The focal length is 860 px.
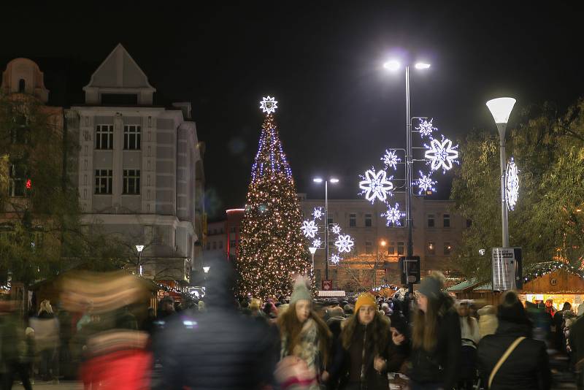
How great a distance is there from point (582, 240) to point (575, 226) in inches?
23.8

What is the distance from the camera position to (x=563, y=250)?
106ft

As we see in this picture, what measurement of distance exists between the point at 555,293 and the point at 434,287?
2970 centimetres

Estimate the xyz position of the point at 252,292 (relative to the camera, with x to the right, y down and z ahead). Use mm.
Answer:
(-2608, 6507, 57719)

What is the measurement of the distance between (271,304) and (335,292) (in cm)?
2468

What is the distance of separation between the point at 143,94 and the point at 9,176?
3182cm

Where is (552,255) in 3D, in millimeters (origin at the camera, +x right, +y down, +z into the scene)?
(10217, 2393, 33938)

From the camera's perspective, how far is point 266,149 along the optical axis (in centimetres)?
5994

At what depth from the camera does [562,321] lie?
23.2 m

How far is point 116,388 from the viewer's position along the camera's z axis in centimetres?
667

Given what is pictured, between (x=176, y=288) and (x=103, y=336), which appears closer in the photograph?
(x=103, y=336)

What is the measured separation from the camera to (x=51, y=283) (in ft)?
91.2

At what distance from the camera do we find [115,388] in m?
6.66

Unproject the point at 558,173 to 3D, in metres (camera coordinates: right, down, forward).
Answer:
(8.97, -0.72, 29.06)

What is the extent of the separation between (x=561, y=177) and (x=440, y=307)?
73.2ft

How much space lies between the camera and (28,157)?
28281 mm

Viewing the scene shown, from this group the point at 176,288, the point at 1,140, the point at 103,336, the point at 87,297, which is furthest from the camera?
the point at 176,288

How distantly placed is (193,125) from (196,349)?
58967 millimetres

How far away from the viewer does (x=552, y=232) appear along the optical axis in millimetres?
30500

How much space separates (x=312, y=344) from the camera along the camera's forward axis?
8508mm

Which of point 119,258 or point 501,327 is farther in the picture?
point 119,258

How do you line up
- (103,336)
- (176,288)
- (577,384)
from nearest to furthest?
(103,336) → (577,384) → (176,288)

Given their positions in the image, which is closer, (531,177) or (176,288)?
(531,177)
